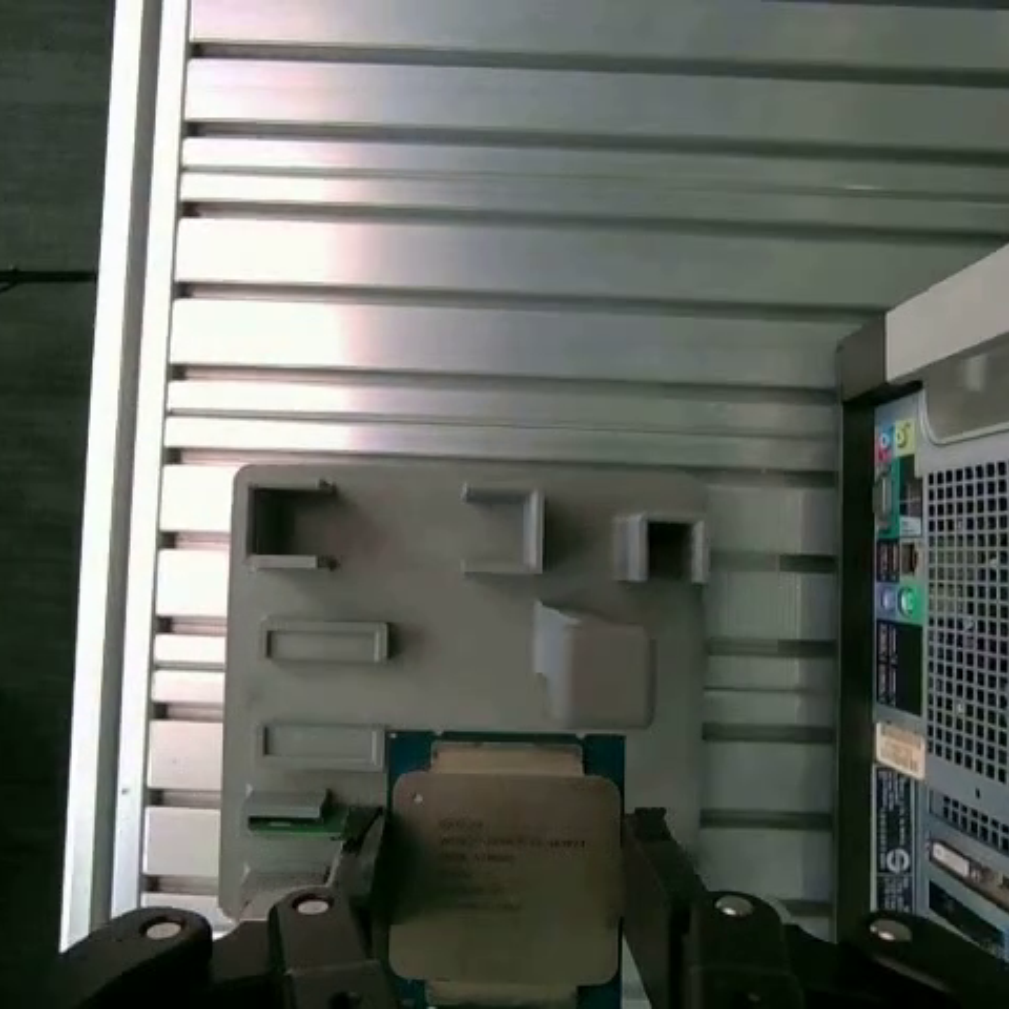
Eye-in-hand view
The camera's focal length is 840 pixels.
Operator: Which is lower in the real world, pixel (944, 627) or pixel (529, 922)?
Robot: Pixel (944, 627).
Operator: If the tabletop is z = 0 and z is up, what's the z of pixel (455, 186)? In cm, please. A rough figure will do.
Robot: 0 centimetres.
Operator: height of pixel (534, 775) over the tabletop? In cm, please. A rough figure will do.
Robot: 24 centimetres.
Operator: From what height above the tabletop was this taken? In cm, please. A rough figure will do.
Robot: 39 centimetres.
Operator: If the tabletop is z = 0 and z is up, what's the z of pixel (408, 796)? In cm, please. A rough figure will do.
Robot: 24 centimetres.
